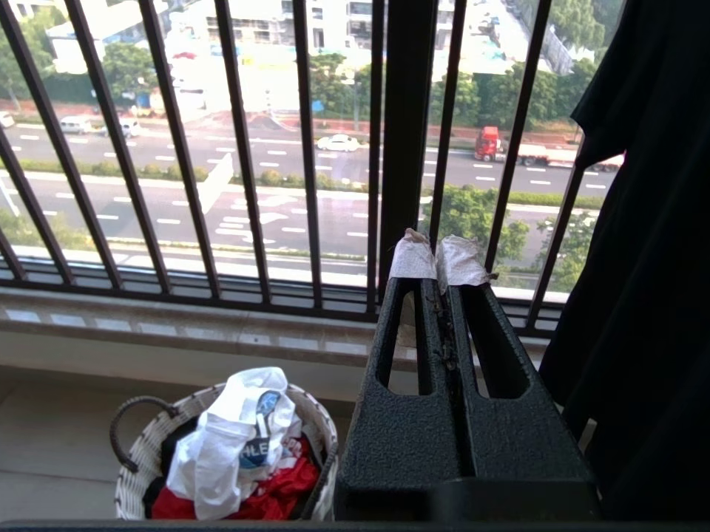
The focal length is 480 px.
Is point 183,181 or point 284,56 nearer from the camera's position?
point 284,56

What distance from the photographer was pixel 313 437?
936mm

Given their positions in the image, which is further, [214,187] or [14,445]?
[14,445]

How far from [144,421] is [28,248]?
531mm

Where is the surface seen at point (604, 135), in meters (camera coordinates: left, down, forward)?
(-0.268, -0.140, 0.494)

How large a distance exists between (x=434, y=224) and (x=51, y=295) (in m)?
0.999

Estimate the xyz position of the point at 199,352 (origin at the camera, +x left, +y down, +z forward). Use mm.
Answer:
(385, 218, 1235)

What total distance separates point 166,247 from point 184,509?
2.009ft

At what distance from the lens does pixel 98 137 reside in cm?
101.5

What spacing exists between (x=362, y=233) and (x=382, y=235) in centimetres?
5.9

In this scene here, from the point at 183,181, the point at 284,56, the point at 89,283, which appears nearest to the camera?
the point at 284,56

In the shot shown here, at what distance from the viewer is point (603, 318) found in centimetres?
55.2

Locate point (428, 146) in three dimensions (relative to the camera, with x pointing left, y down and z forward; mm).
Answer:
(-144, -231, 925)

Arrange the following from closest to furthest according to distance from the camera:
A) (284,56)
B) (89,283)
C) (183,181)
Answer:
(284,56) → (183,181) → (89,283)

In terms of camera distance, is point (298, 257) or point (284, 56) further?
point (298, 257)

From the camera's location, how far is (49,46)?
90.2 centimetres

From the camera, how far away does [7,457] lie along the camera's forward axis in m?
1.266

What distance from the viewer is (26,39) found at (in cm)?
90.2

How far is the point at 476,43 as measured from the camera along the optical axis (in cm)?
76.6

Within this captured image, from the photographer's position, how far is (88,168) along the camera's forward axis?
107.1 centimetres

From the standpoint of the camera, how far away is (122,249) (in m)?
1.231

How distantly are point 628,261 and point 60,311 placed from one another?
4.211ft

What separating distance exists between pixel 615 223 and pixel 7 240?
4.444 feet
